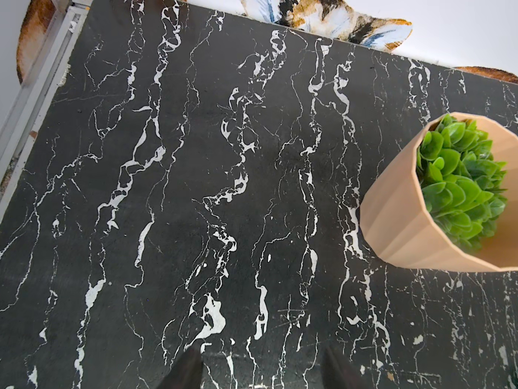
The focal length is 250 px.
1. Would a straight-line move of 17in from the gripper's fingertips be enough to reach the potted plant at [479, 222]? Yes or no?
yes
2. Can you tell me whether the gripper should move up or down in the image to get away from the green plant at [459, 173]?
down
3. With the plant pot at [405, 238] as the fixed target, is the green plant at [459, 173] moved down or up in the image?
down
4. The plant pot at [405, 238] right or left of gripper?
right
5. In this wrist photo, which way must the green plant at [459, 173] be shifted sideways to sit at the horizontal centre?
left
